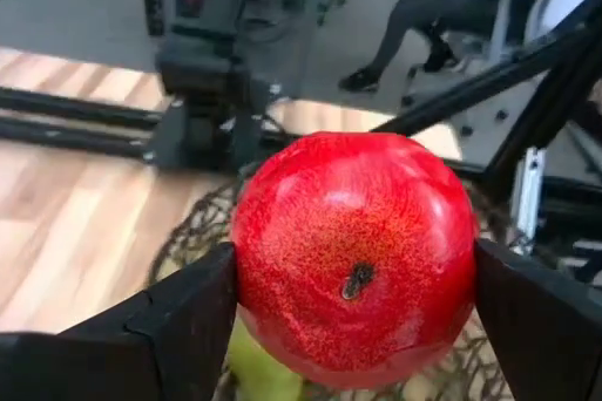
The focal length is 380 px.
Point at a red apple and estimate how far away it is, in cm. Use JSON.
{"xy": [353, 257], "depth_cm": 9.3}
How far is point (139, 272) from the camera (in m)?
0.356
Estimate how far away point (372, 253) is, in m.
0.092
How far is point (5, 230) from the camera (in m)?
0.361
